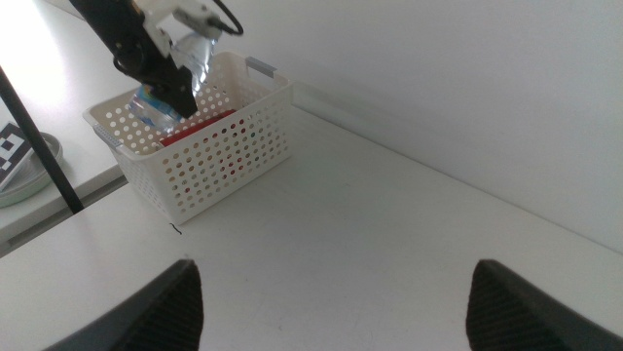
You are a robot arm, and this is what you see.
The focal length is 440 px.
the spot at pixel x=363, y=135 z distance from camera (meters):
0.785
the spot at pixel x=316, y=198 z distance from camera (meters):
0.675
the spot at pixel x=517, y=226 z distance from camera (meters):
0.614
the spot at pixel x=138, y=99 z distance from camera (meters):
0.569
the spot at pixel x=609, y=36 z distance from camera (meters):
0.448
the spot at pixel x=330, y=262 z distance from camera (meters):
0.582
